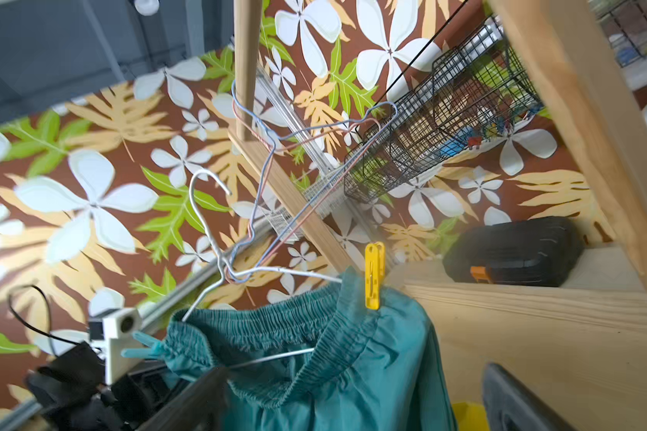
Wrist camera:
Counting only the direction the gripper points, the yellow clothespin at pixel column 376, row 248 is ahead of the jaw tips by 0.153 m.
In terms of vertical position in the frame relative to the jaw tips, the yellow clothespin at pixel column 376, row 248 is further up.
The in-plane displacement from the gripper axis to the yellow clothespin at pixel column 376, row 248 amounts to 0.020 m to the right and 0.037 m down.
